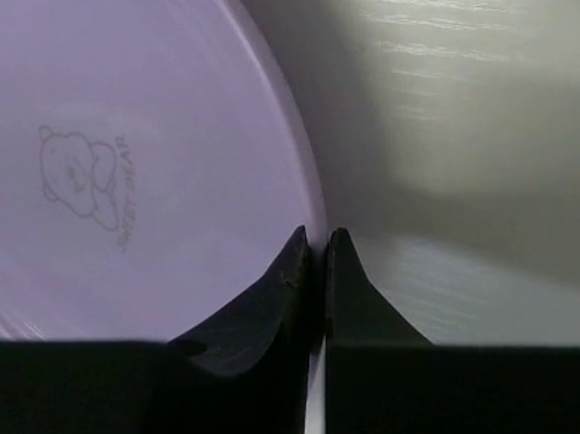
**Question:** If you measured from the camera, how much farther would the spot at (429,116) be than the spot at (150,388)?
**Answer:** 4.1in

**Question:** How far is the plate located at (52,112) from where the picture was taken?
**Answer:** 7.4in

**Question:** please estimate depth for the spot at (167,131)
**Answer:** 6.7in

